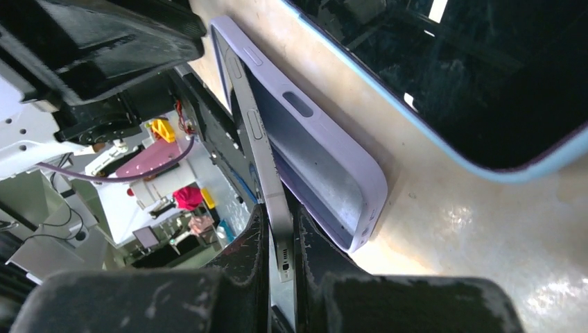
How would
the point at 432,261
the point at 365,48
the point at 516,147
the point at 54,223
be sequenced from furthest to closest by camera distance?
the point at 54,223, the point at 432,261, the point at 365,48, the point at 516,147

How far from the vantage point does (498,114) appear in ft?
0.202

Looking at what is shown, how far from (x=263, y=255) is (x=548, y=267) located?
0.257 ft

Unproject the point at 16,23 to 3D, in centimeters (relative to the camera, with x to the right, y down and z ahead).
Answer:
(-13.9, -7.3, 14.9)

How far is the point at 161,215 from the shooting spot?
2.918 meters

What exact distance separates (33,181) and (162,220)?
1.910 metres

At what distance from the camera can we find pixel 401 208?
12.5 centimetres

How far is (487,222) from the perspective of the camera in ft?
0.297

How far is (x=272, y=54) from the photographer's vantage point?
0.515ft

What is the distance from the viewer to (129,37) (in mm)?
166

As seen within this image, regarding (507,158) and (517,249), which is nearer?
(507,158)

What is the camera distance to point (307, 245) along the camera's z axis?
3.67 inches

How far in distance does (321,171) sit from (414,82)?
8.0cm

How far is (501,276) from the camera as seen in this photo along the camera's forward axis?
0.096m

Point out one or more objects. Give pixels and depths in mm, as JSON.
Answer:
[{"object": "lilac phone case", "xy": [312, 152], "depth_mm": 149}]

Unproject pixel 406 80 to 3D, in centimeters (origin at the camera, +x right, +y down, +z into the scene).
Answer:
(2.9, -2.3, 7.7)

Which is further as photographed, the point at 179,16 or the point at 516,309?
the point at 179,16

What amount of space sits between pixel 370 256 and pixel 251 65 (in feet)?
0.399
